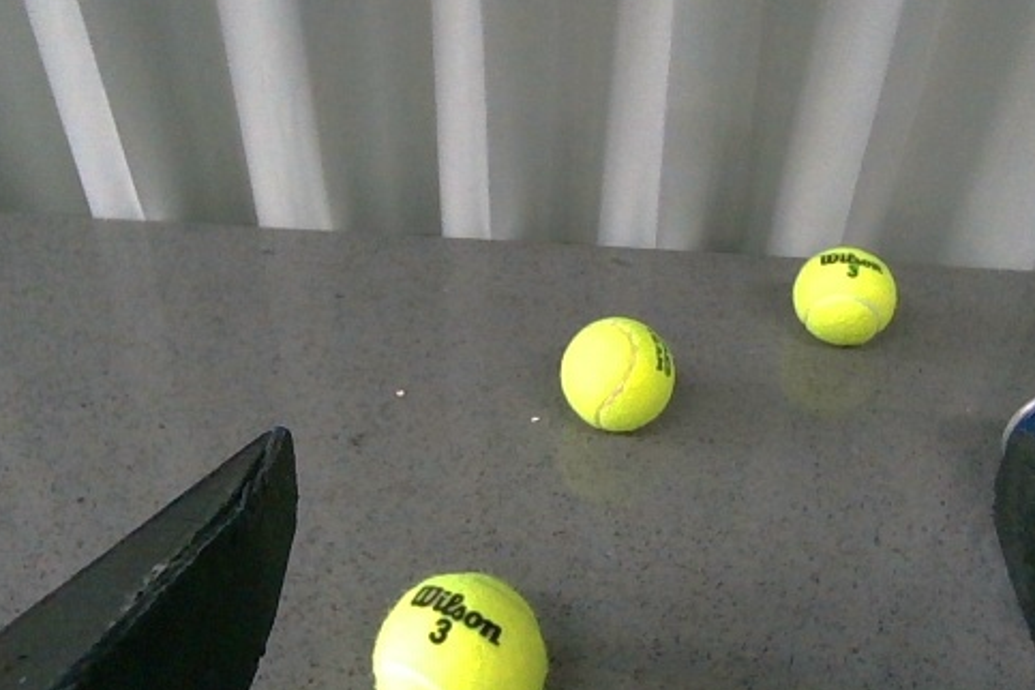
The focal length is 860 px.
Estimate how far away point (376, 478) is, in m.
0.470
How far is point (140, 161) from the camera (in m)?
0.690
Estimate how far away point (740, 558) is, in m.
0.435
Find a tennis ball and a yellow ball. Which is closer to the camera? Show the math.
Tennis ball: at (459, 661), depth ≈ 31.4 cm
Yellow ball: at (845, 286), depth ≈ 57.5 cm
Compare the depths: 31.4 < 57.5
Closer to the camera: tennis ball
